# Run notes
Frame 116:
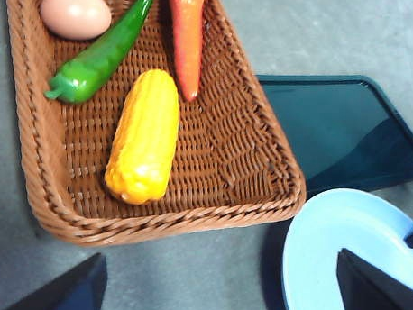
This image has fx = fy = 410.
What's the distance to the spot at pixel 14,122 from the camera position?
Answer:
33.5 centimetres.
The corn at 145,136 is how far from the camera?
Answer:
29.8 centimetres.
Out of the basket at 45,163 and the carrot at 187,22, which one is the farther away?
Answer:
The carrot.
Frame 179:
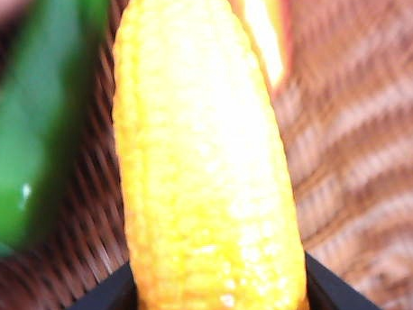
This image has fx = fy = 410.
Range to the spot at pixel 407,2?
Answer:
13.5 centimetres.
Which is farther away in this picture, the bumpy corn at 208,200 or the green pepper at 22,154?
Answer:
The green pepper.
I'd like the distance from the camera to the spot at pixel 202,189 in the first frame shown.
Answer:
34.9 centimetres.
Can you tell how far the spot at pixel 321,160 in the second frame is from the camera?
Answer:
17.6 centimetres.
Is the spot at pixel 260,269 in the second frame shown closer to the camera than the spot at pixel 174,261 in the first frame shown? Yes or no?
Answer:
Yes.
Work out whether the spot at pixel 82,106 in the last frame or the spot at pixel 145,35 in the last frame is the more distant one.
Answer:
The spot at pixel 82,106 in the last frame.
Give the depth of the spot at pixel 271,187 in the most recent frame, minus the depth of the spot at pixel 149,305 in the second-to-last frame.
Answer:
-19.9 centimetres.
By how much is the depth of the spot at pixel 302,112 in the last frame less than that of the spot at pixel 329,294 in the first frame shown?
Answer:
16.4 centimetres.
